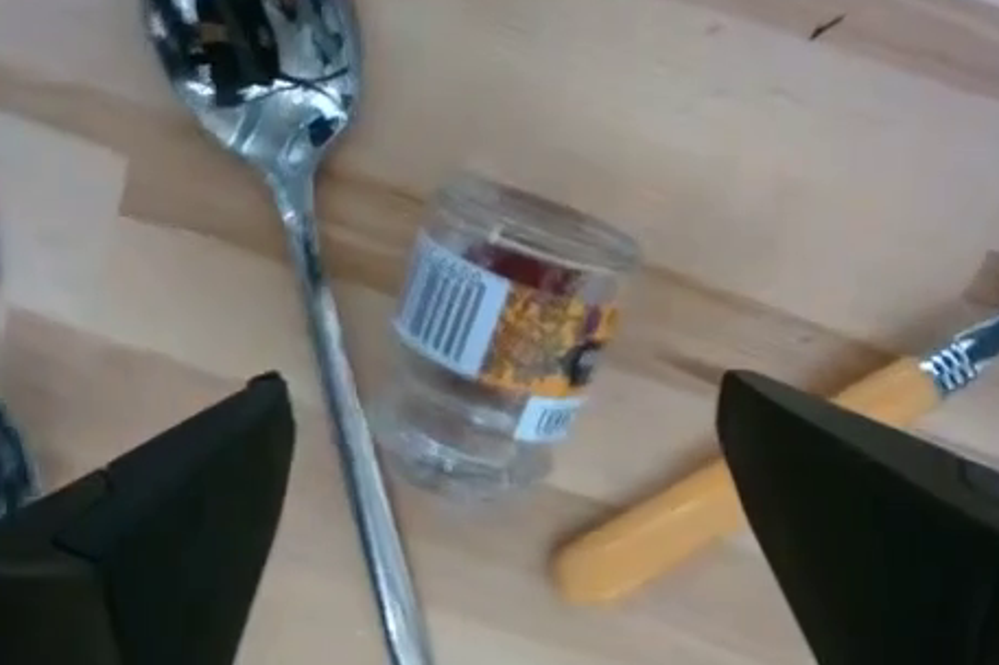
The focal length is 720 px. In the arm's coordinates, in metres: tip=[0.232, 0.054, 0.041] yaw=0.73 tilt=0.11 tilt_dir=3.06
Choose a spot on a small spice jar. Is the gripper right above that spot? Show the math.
Small spice jar: pixel (495, 348)
Going straight down, the gripper lands at: (524, 378)
Offset right in the image ~ -0.005 m
Offset up in the image ~ 0.005 m
Image right, in the arm's axes = (cos(yaw), sin(yaw)) = (cos(0.73), sin(0.73)) = (0.745, 0.667)
Image up, in the arm's axes = (-sin(yaw), cos(yaw)) = (-0.667, 0.745)
Move = offset right * image right + offset up * image up = -0.005 * (0.745, 0.667) + 0.005 * (-0.667, 0.745) = (-0.007, 0.000) m
New position = tip + move = (0.232, 0.054) + (-0.007, 0.000) = (0.225, 0.054) m
Distance to move = sqrt((-0.007)**2 + 0.000**2) = 0.007 m
Lined up (within 0.02 m)? 0.007 < 0.02, so yes
